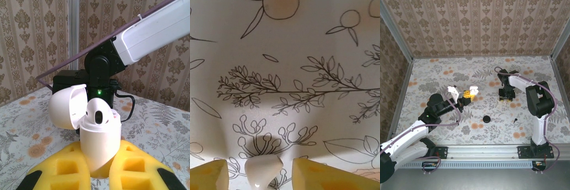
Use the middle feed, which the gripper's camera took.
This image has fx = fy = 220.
Operator: If I want the fingers aimed exactly at the small white earbud at (262,172), how do I shift them without going forward, in metres?
Robot: 0.001 m right and 0.003 m down
